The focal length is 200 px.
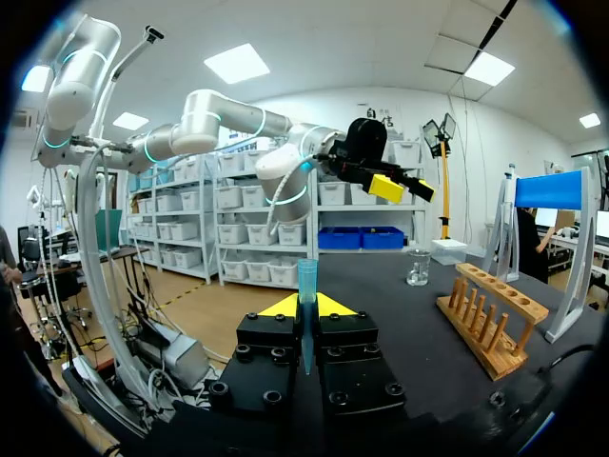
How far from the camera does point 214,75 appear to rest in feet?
6.045

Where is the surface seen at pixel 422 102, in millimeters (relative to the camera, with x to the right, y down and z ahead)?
(1574, -1664, 2093)

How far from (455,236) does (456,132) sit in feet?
4.694

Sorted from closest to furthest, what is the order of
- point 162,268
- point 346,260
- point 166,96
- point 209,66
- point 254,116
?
point 254,116
point 346,260
point 209,66
point 166,96
point 162,268

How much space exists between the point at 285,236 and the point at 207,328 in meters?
1.223

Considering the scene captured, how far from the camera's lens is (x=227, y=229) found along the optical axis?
217.9cm

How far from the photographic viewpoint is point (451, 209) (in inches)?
83.39

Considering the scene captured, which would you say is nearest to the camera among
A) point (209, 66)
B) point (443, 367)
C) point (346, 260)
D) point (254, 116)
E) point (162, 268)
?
point (443, 367)

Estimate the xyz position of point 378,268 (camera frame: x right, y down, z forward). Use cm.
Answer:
(22.5, 15.0, 61.0)

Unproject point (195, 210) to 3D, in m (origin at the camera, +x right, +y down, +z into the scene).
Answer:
(-1.441, -0.146, 2.276)

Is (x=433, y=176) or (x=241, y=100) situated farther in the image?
(x=241, y=100)

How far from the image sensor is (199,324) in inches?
54.64

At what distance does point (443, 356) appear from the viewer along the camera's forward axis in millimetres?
180

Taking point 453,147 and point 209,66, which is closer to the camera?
point 209,66

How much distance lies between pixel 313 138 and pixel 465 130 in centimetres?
294.4

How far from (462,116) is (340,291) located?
123.46 inches

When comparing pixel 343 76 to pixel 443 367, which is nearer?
pixel 443 367

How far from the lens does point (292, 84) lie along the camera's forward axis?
7.479ft

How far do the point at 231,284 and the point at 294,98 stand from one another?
2.664 meters

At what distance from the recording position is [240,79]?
1956 millimetres

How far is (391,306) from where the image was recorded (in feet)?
1.175

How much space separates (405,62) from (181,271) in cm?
403.8

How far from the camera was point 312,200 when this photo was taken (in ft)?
6.665
